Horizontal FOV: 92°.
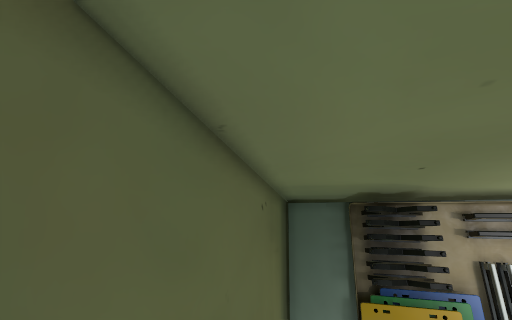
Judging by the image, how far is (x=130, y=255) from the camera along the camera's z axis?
0.176m

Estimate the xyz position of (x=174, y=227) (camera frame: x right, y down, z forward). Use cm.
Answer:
(-7.4, 6.1, 22.7)

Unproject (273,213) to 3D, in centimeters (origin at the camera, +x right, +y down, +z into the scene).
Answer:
(4.3, 13.3, 61.8)

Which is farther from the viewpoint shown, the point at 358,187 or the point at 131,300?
the point at 358,187

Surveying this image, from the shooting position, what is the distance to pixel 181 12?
153 mm

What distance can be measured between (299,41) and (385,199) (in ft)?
2.262

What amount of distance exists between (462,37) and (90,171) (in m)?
0.253

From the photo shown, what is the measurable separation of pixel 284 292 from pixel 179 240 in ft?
1.825

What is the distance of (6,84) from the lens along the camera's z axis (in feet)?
0.371

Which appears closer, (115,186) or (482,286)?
(115,186)

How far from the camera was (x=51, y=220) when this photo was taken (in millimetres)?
128

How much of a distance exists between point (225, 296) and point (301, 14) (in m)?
0.321

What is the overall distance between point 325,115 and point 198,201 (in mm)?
166

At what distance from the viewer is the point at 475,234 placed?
575 millimetres

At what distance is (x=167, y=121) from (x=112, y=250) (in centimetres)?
11.5

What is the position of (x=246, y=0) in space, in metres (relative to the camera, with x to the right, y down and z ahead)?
(-0.005, -0.092, 0.144)

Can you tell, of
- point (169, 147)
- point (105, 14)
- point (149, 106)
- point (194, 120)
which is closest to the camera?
point (105, 14)

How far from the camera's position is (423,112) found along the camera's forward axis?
0.257 m

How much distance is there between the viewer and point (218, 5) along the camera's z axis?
147mm

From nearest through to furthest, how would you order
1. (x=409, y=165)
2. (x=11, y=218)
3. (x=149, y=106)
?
1. (x=11, y=218)
2. (x=149, y=106)
3. (x=409, y=165)

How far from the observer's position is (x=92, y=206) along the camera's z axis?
0.492 feet

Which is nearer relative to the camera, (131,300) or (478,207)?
(131,300)

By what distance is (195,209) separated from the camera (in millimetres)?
264
